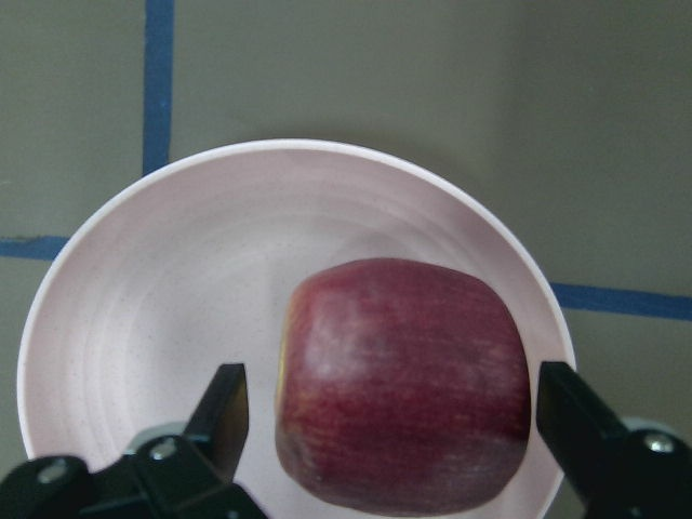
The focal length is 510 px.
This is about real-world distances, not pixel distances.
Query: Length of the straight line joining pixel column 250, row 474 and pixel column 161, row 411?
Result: ~0.044 meters
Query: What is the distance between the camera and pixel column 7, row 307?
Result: ~0.196 meters
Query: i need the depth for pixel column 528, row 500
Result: ~0.189 meters
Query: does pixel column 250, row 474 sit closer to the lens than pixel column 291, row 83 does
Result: nope
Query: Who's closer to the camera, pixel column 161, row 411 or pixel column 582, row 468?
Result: pixel column 582, row 468
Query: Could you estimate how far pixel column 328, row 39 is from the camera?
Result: ~0.175 meters
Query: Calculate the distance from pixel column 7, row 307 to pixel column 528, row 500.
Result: ~0.213 meters
